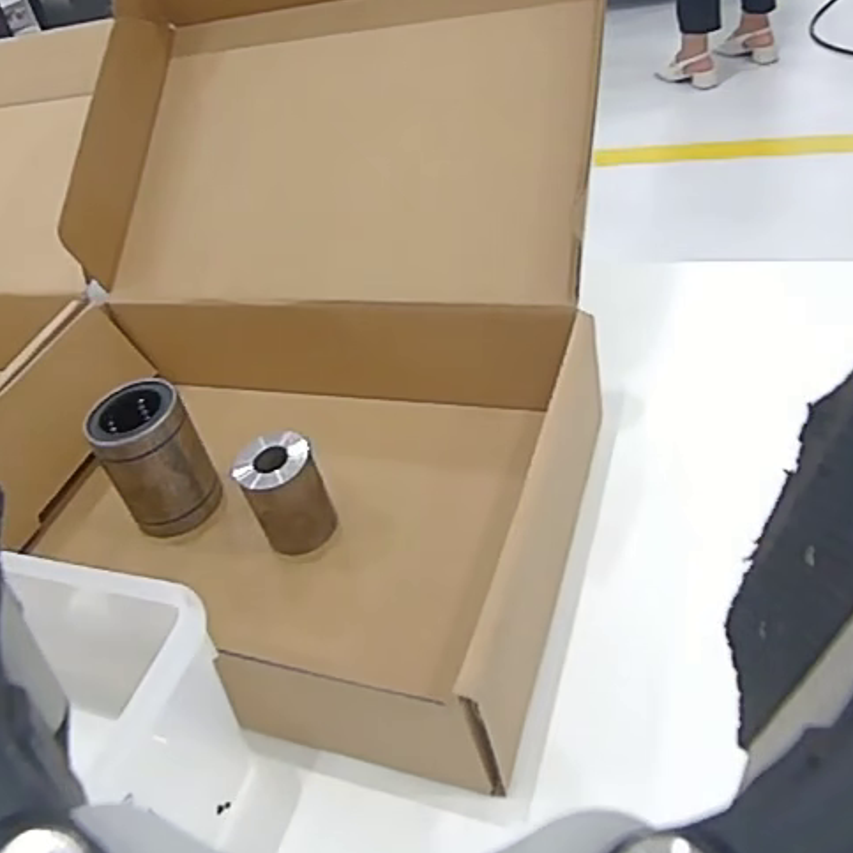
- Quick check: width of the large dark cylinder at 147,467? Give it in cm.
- I'd estimate 5 cm.
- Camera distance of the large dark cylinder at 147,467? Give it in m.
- It's about 0.42 m away.
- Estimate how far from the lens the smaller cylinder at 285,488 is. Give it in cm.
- That's 39 cm.
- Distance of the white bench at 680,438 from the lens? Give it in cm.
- 42 cm, roughly.
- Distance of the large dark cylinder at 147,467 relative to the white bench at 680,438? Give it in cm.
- 27 cm or so.
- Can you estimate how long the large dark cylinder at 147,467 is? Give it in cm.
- I make the large dark cylinder at 147,467 about 8 cm.
